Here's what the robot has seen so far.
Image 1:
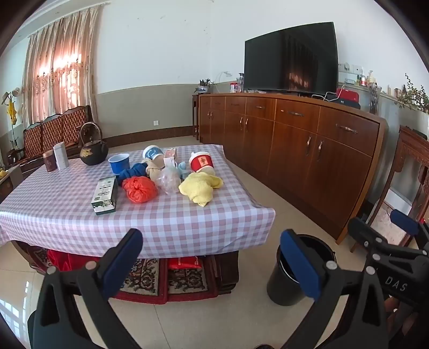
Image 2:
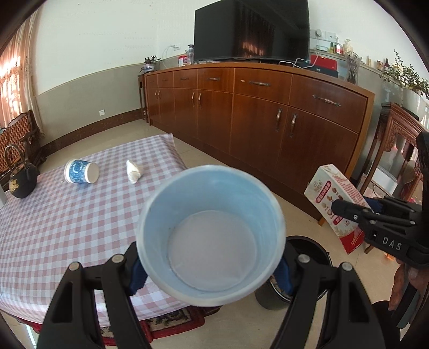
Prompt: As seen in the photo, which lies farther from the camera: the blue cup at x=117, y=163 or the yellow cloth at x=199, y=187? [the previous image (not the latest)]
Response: The blue cup is farther.

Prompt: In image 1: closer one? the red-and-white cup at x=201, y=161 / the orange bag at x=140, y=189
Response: Should be the orange bag.

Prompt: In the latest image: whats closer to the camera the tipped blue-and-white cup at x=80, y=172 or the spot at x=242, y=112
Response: I'd say the tipped blue-and-white cup at x=80, y=172.

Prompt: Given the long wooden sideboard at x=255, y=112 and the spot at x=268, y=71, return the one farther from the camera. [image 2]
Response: The long wooden sideboard at x=255, y=112, it's more distant.

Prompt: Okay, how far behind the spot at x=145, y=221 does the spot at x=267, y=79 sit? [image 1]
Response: The spot at x=267, y=79 is 99.2 cm farther back.

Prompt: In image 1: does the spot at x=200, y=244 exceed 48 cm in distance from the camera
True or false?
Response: False.

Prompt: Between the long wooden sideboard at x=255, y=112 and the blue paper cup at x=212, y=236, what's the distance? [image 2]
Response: Around 91.5 cm.

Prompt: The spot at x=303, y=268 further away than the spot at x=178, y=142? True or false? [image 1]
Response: False.

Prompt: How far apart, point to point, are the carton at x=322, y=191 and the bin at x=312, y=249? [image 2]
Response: Straight line: 41.6 cm.

